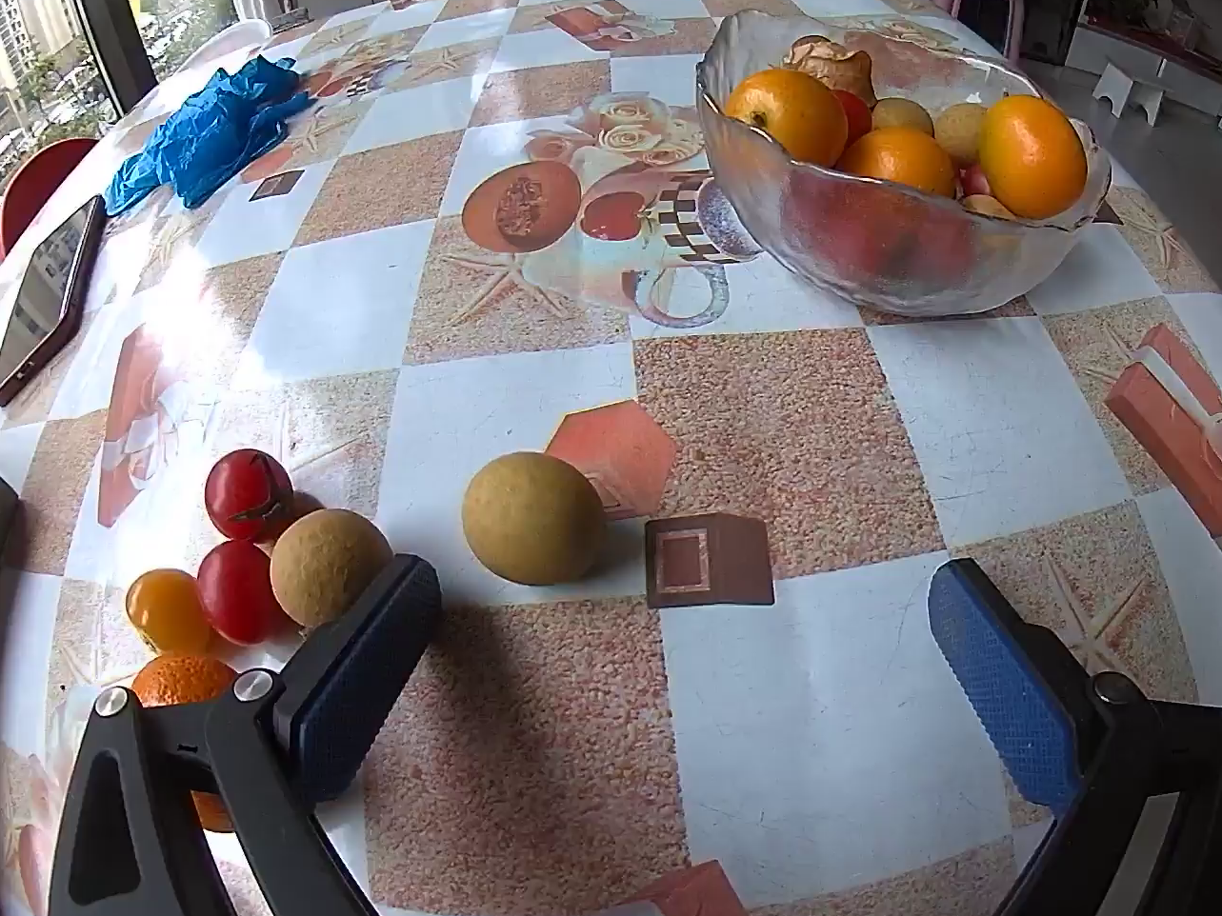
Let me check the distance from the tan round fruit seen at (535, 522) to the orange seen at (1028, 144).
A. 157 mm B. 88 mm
A. 157 mm
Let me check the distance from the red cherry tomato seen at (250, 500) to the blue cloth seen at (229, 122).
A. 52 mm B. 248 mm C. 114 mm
B. 248 mm
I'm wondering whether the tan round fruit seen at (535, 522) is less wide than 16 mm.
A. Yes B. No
B. No
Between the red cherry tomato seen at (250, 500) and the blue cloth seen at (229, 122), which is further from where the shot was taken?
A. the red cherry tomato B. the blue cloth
B. the blue cloth
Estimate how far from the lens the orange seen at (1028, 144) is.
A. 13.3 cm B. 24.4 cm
A. 13.3 cm
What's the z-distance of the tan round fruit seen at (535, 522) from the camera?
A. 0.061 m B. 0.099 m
B. 0.099 m
